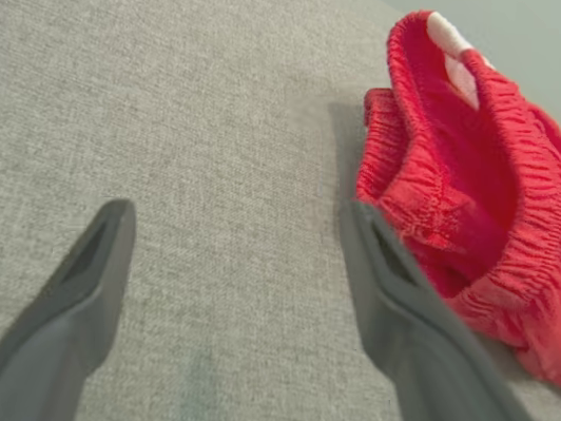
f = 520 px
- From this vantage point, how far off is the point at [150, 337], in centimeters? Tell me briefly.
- From the lens, the point at [150, 337] is about 13.2 cm away.
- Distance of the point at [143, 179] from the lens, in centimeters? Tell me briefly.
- The point at [143, 179] sits 15.6 cm from the camera.
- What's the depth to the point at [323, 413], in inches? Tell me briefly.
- The estimated depth of the point at [323, 413] from the camera is 6.0 in.
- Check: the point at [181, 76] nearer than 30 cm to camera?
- Yes.
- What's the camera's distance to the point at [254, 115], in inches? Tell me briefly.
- The depth of the point at [254, 115] is 8.0 in.
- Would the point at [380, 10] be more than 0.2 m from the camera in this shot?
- Yes.
